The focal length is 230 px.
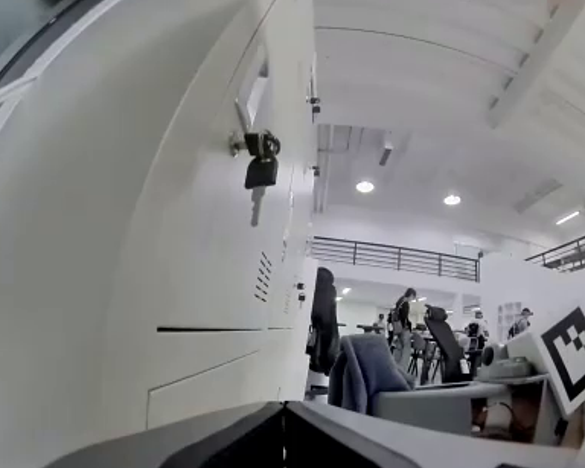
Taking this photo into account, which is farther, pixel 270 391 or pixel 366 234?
pixel 366 234

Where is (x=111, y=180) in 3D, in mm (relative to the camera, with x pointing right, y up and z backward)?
(-66, 23, -73)

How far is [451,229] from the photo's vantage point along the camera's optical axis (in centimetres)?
604.2

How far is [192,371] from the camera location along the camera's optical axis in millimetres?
127

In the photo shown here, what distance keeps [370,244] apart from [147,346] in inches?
250.07

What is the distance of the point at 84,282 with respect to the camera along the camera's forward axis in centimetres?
6.0

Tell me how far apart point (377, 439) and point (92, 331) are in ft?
0.351

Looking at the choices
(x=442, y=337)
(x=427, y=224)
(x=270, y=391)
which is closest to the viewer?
(x=270, y=391)

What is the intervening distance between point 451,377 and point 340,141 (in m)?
4.769

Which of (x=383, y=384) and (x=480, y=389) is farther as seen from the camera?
(x=383, y=384)

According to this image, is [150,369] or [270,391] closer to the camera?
[150,369]

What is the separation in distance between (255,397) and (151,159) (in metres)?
0.352

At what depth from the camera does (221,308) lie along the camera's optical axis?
176 mm

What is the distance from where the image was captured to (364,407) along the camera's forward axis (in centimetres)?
14.5

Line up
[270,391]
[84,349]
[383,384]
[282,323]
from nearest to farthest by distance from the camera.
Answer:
[84,349] < [383,384] < [270,391] < [282,323]

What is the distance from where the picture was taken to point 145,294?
90mm

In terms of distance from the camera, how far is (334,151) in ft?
17.299

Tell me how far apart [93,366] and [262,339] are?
299mm

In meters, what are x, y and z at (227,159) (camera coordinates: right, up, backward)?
(-0.048, 0.058, -0.172)

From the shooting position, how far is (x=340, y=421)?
0.070 metres

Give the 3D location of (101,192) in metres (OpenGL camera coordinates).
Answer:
(-0.067, 0.018, -0.069)

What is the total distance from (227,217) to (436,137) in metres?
2.288

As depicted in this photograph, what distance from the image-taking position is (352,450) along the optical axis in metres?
0.050
